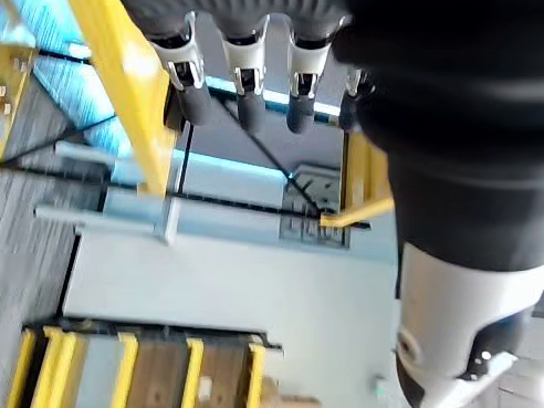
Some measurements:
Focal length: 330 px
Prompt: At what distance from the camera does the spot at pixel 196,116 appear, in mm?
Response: 174 mm from the camera.

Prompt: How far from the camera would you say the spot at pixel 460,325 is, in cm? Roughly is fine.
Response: I'd estimate 10 cm.

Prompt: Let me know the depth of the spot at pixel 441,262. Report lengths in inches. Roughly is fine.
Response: It's roughly 3 in from the lens.

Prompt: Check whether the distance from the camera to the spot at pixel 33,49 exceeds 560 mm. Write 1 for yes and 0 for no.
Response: 1

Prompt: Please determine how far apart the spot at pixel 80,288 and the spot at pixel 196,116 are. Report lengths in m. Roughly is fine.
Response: Somewhere around 2.40 m.

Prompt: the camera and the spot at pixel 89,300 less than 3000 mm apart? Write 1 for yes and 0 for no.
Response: 1

